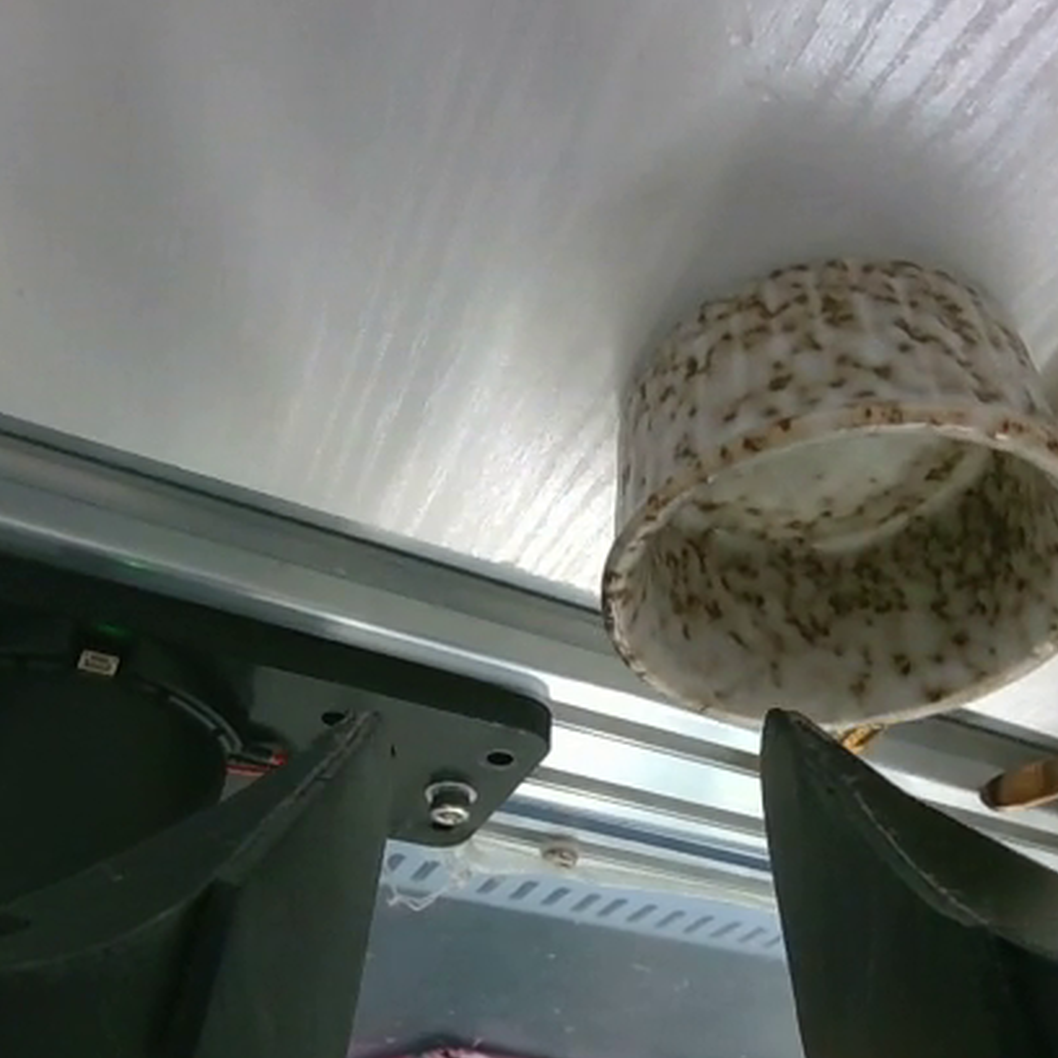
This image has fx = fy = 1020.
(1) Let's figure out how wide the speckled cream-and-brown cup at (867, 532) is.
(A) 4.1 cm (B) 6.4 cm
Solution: (B) 6.4 cm
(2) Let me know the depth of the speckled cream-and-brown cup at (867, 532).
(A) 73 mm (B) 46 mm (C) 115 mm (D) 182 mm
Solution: (D) 182 mm
